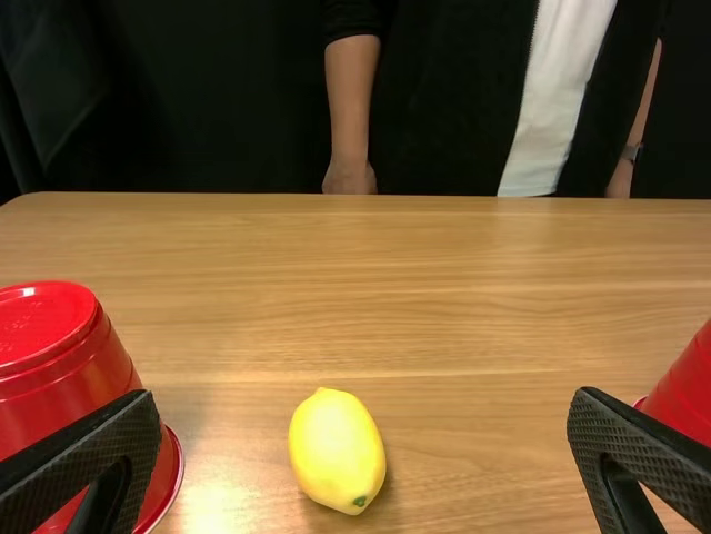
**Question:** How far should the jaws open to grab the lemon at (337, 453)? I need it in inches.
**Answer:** 1.9 inches

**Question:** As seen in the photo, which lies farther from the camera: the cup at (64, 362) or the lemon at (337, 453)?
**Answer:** the lemon

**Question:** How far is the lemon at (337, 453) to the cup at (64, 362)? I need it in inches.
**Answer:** 4.9 inches

